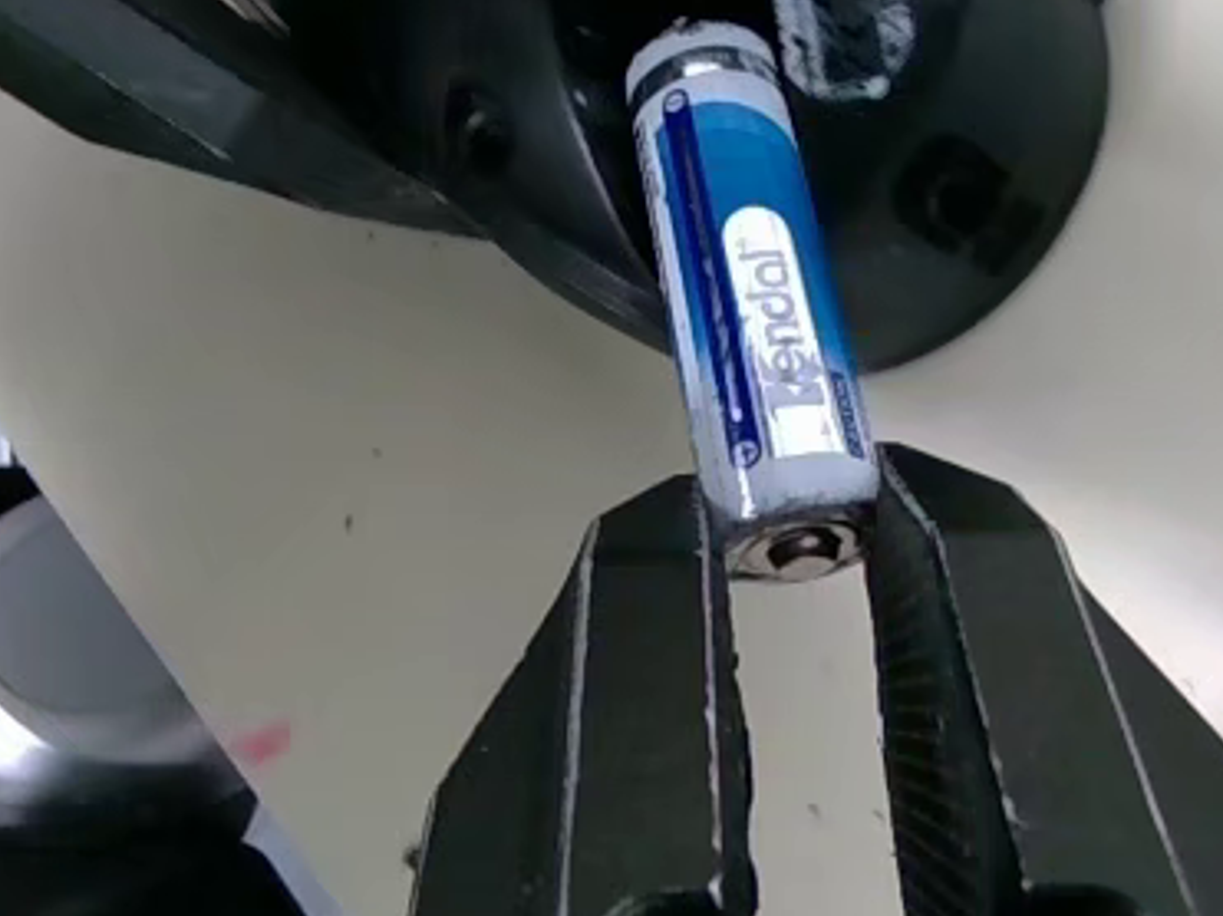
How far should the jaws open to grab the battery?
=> 1.4 centimeters
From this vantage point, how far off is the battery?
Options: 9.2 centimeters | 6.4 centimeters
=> 9.2 centimeters
